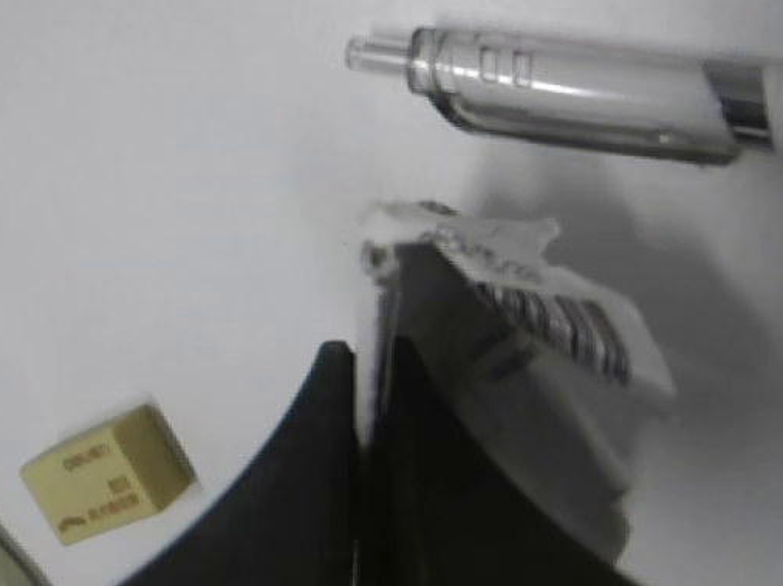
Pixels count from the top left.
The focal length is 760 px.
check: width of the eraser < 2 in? yes
